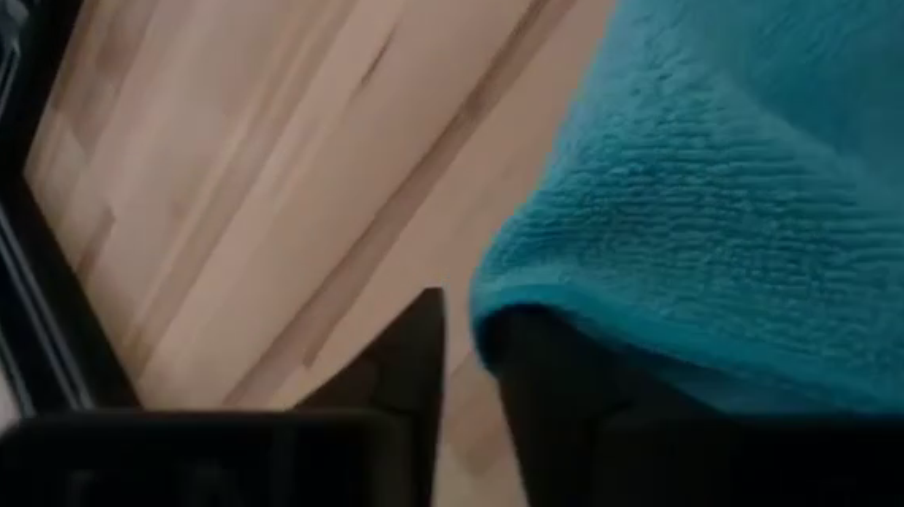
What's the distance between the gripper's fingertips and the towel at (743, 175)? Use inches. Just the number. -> 2.3
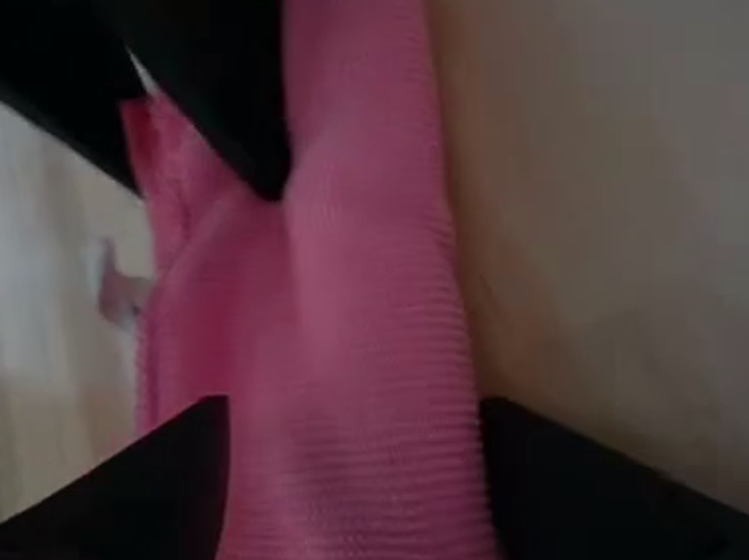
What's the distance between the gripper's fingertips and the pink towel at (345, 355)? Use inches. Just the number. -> 0.6
